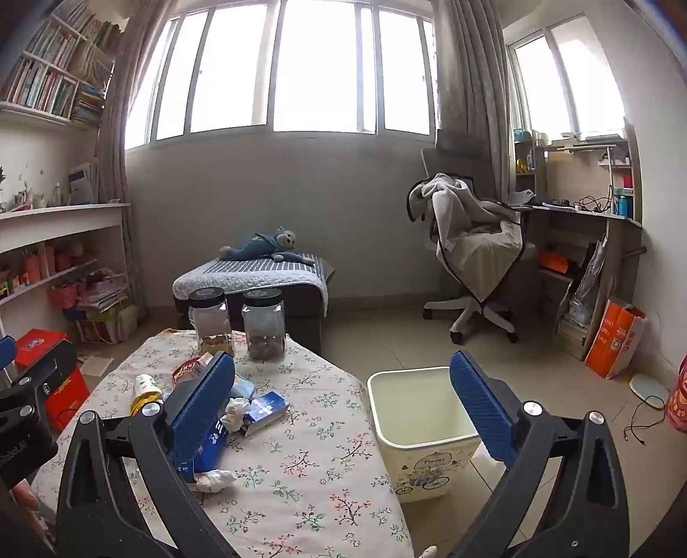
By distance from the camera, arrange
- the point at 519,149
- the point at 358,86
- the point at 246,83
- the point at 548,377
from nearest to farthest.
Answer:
the point at 548,377
the point at 246,83
the point at 358,86
the point at 519,149

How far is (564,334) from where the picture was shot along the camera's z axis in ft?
3.273

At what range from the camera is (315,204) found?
142.4cm

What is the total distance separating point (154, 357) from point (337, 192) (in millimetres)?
1218

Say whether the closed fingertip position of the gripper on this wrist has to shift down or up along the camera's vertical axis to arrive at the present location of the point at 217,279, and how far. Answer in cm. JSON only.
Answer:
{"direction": "up", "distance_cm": 4.1}

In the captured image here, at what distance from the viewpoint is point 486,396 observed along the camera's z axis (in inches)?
3.07

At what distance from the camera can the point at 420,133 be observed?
4.700ft

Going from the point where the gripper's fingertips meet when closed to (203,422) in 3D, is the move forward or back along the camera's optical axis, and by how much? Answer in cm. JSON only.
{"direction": "back", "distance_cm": 5.1}

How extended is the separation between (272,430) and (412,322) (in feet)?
3.862

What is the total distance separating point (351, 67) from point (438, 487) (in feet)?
6.587

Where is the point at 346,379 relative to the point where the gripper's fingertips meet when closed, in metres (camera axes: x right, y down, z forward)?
(0.005, 0.173, 0.410)

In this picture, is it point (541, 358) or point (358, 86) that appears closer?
point (541, 358)

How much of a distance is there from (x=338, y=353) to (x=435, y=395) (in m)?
0.629

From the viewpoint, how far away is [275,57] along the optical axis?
1.135 m

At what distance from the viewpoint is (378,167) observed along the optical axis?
1435 mm

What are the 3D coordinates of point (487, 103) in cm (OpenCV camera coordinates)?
(92.3, -113.8, 123.2)

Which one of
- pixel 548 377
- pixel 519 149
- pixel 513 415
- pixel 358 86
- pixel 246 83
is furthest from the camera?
pixel 519 149

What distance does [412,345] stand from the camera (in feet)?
3.922

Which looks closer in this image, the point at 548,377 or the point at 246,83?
the point at 548,377

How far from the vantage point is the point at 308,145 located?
133.6 centimetres

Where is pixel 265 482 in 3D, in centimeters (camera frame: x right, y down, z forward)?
(-10.9, 28.1, 27.8)

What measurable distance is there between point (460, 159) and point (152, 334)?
6.798 feet

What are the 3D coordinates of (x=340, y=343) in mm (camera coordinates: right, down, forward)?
(-16, 292, 1223)

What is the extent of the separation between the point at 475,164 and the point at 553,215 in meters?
0.636

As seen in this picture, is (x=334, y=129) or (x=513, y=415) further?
(x=334, y=129)

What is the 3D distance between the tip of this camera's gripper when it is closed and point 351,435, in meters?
0.332

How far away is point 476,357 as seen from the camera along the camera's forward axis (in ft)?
3.460
